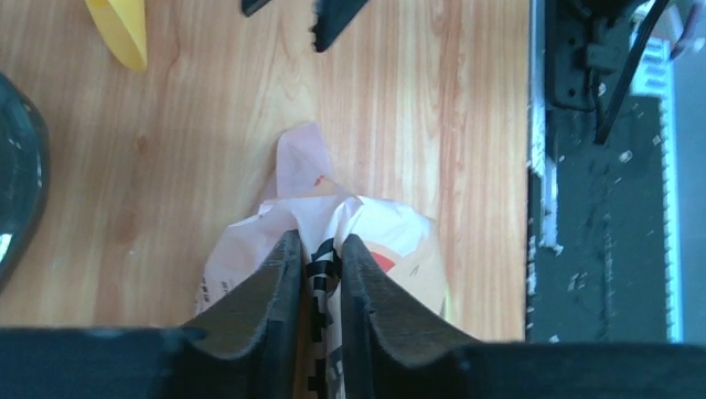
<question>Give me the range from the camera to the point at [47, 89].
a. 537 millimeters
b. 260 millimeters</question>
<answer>b.</answer>
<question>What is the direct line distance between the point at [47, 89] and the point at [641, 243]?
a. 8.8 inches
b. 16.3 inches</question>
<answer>b.</answer>
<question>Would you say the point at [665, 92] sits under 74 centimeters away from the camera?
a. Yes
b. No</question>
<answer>a.</answer>
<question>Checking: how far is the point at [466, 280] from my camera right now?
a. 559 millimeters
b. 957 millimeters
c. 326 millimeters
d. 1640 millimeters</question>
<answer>c.</answer>
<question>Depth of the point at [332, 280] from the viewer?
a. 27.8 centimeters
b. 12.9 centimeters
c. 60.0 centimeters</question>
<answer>b.</answer>
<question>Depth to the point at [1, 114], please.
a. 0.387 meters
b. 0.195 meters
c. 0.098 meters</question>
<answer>b.</answer>
